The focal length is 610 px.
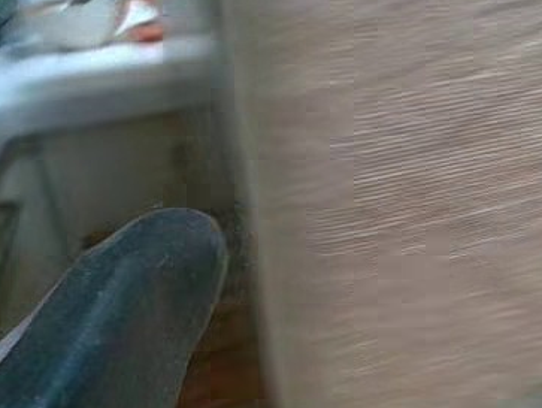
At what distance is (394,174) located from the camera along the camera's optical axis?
213 mm

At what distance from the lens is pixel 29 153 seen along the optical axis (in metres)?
0.72

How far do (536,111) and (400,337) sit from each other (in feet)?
0.34

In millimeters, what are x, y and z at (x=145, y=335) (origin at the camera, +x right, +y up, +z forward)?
(-14, -15, 75)

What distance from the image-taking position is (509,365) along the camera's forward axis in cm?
26.6

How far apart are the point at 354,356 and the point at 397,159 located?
0.08m

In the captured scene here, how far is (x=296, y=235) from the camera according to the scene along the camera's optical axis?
216mm

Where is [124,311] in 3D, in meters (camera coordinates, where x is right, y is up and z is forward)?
(-0.016, -0.012, 0.070)

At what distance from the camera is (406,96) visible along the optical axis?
20.1 centimetres

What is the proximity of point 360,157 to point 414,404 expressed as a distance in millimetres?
121

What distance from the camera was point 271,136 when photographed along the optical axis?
0.20m

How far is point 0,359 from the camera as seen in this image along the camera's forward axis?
0.07m

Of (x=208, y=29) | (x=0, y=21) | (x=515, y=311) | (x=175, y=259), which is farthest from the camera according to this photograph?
(x=0, y=21)

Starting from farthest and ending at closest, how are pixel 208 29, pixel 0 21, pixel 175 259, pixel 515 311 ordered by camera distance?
pixel 0 21, pixel 515 311, pixel 208 29, pixel 175 259

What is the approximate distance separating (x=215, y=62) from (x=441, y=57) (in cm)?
7.4

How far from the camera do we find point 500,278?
243mm

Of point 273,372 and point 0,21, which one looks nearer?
point 273,372

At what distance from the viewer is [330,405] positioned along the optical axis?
9.91 inches

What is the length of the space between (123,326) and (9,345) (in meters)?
0.01

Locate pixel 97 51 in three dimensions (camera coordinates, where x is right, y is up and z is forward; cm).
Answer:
(-23.1, 20.7, 86.1)

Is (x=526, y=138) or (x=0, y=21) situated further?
(x=0, y=21)

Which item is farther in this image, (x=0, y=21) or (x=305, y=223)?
(x=0, y=21)

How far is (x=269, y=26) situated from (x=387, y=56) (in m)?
0.04
